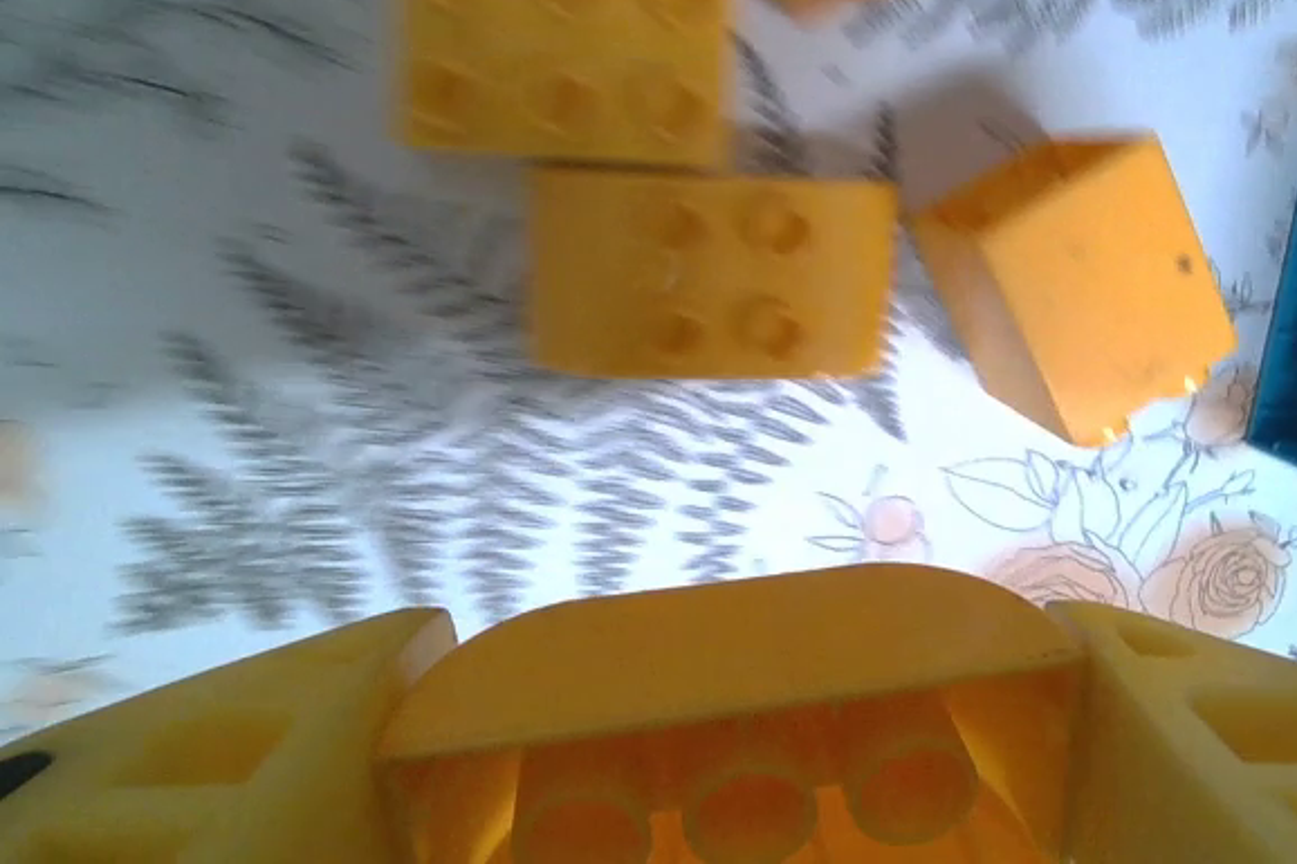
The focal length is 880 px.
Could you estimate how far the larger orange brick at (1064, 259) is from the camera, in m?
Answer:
0.130
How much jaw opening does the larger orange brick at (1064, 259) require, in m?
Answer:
0.041
